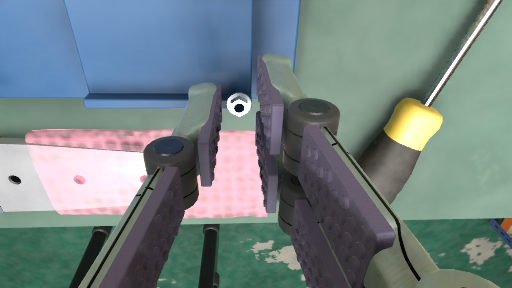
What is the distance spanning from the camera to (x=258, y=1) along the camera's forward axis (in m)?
0.16

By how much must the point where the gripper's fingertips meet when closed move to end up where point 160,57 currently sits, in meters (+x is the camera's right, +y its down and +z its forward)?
(-0.038, -0.031, 0.020)

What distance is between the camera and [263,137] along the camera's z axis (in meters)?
0.13

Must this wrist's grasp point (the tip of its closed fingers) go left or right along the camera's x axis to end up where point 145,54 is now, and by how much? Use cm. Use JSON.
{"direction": "left", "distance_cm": 4.4}

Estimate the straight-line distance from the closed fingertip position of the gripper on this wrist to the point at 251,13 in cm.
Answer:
5.0

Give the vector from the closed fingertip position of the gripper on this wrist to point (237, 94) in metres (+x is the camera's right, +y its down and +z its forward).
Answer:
(-0.002, -0.014, 0.022)

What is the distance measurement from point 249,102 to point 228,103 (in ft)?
0.03

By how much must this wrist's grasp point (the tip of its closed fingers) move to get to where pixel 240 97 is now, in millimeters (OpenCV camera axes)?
(-1, -13, 22)

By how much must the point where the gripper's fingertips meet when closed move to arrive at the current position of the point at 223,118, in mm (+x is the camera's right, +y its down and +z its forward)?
(-14, -7, 73)

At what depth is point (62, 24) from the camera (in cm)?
16.0

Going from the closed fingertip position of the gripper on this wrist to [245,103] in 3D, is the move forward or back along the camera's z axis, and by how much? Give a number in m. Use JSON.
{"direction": "forward", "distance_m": 0.021}

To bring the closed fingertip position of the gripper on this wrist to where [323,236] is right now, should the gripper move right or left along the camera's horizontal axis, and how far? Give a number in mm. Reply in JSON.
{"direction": "right", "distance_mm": 25}

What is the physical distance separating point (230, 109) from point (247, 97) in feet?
0.03

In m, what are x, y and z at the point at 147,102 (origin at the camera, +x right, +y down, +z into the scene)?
(-0.052, -0.020, 0.153)

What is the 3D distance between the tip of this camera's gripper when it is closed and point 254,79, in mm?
58

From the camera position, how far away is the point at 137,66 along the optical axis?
152mm

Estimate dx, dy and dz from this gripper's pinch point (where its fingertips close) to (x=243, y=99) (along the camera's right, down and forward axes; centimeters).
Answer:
(0.1, -1.2, 2.2)

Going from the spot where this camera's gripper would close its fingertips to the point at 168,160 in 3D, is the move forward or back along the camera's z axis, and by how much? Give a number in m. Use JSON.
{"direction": "back", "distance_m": 0.040}

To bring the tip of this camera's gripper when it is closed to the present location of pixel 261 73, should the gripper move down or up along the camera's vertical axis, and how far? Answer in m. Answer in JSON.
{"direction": "up", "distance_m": 0.018}
